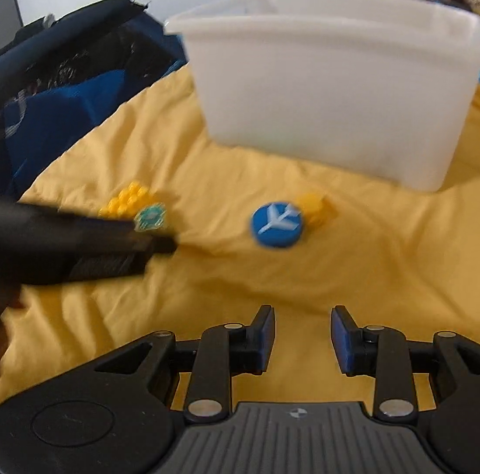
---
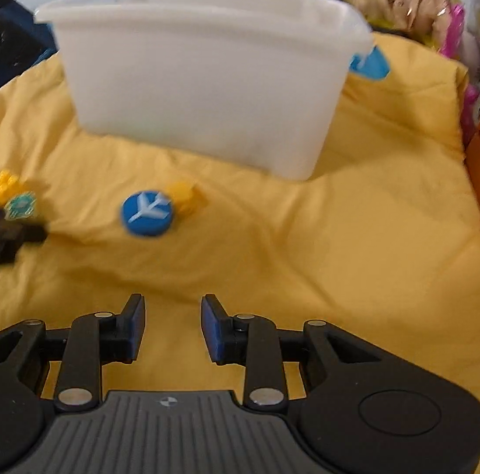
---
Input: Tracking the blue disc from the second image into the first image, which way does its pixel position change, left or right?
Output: Right
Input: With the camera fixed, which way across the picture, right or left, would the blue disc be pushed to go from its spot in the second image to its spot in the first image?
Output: Right
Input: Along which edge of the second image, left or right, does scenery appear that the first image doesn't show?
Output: Right
